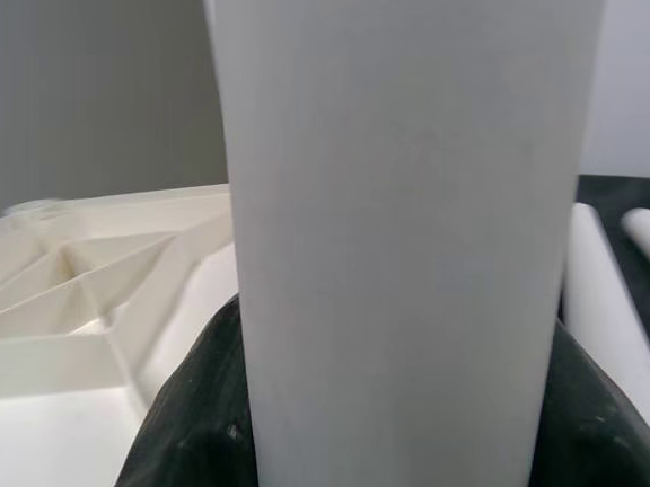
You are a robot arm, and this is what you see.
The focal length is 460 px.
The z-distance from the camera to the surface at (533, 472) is 61 millimeters.
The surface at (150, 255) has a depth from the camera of 382 millimeters.
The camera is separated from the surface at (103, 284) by 338 millimeters.
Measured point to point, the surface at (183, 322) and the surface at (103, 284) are 93 millimeters apart.
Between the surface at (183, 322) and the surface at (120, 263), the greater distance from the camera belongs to the surface at (120, 263).
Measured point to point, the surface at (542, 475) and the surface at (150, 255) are 367 millimeters apart.
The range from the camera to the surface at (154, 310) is 305 millimeters.
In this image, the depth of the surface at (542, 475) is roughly 60 millimeters.
